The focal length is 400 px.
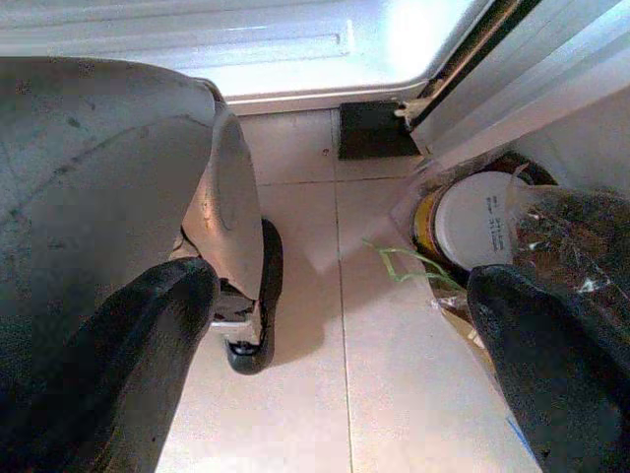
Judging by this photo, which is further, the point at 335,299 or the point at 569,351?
the point at 335,299

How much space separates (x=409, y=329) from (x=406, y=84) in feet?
1.039

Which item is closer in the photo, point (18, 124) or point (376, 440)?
point (18, 124)

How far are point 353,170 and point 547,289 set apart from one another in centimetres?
48.4

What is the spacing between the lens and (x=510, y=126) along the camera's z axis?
23.7 centimetres

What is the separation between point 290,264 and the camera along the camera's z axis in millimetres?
559

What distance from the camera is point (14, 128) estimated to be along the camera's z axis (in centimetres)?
7.7

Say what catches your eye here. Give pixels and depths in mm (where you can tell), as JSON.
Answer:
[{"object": "white-lidded jar", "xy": [481, 222]}, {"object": "tiled floor", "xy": [335, 393], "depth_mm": 545}]

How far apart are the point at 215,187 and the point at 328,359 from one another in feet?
1.411

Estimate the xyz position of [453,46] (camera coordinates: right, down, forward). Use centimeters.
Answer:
(11.6, -15.5, 33.4)

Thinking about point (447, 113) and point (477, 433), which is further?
point (477, 433)

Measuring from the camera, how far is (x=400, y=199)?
1.785 feet

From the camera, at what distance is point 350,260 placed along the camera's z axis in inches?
21.77

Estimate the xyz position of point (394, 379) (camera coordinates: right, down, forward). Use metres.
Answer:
(0.107, 0.202, 0.540)

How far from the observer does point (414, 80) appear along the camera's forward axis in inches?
15.45

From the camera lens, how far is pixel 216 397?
0.545 m

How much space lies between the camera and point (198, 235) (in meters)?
0.173

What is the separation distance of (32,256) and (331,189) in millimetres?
495
